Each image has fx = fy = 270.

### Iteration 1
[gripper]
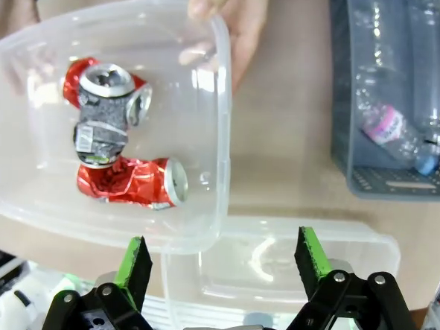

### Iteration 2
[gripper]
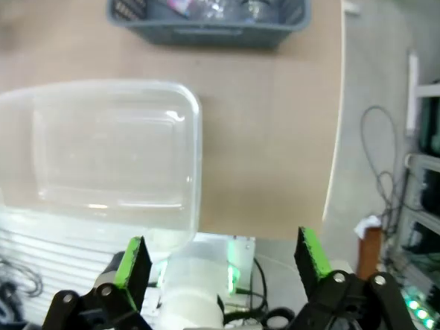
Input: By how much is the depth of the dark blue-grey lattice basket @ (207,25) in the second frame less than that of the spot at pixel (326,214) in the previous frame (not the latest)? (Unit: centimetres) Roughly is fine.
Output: 14 centimetres.
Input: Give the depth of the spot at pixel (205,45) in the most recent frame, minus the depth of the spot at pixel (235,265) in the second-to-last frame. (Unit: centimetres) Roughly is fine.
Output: -7 centimetres.
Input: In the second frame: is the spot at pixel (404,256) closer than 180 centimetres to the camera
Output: Yes.
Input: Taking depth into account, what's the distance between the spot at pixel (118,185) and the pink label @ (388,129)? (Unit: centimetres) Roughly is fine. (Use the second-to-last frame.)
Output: 33 centimetres.
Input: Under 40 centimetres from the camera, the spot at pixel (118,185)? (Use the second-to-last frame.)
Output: Yes.
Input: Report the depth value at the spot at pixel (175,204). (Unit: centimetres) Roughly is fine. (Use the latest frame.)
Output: 41 centimetres.
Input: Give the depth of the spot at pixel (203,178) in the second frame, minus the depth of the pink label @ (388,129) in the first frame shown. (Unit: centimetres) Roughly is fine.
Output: 10 centimetres.
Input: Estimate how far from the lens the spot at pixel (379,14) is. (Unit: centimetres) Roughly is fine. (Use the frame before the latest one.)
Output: 31 centimetres.
